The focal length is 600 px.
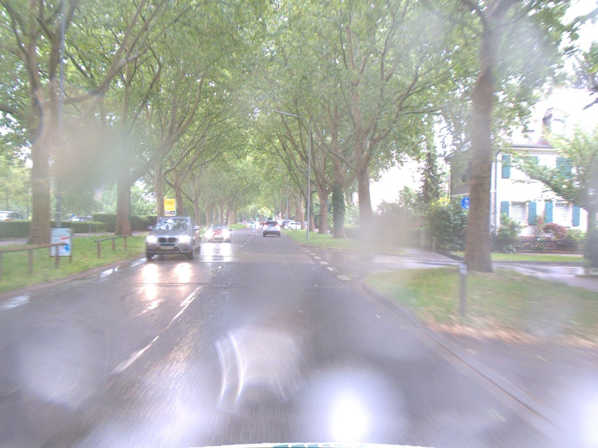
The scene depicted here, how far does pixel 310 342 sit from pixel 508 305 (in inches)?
154

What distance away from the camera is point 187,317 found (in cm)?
937

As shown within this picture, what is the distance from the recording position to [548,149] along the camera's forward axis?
40.9 metres

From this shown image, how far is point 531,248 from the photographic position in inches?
1508

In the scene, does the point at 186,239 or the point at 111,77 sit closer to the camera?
the point at 186,239

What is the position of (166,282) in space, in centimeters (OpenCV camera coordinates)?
(-314, 132, 1419)

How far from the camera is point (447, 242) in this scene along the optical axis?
37.8 m

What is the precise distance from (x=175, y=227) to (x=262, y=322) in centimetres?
1542

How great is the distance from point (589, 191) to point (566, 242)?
8.11 metres

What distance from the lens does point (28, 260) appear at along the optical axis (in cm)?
1795

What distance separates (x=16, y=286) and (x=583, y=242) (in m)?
18.4

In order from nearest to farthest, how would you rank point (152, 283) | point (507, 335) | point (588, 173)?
point (507, 335), point (152, 283), point (588, 173)

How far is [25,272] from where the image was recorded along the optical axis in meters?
15.5

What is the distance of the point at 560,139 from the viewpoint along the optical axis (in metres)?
35.2

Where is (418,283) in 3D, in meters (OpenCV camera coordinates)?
(2.57, 1.23, 13.10)

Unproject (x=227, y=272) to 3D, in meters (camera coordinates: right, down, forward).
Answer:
(-2.09, 1.34, 17.46)

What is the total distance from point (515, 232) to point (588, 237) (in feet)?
53.4

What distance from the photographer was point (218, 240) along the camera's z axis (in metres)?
44.3

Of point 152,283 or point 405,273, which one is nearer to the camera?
point 152,283

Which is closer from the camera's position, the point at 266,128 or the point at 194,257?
the point at 194,257

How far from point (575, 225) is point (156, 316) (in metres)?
38.2

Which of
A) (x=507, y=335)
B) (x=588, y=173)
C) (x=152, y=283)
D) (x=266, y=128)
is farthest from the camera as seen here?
(x=266, y=128)

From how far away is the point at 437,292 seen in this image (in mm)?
11257
